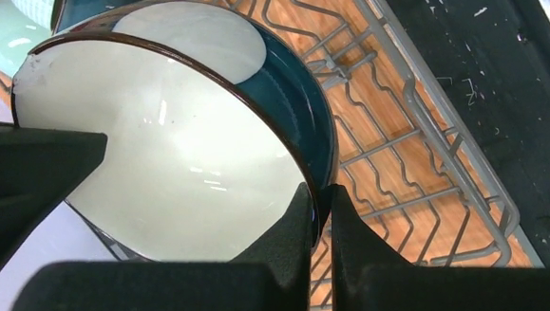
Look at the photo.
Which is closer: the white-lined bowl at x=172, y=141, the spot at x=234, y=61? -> the spot at x=234, y=61
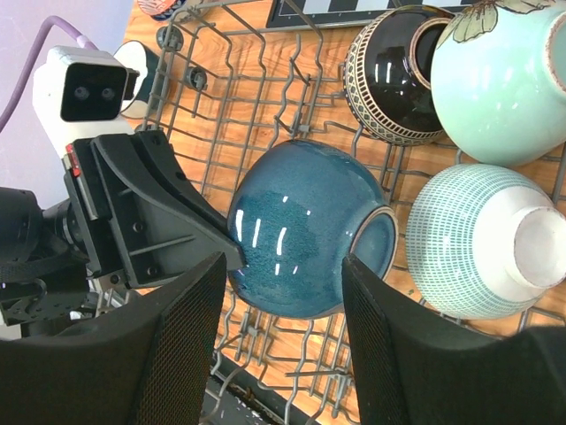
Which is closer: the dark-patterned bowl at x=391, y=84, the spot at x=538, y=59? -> the spot at x=538, y=59
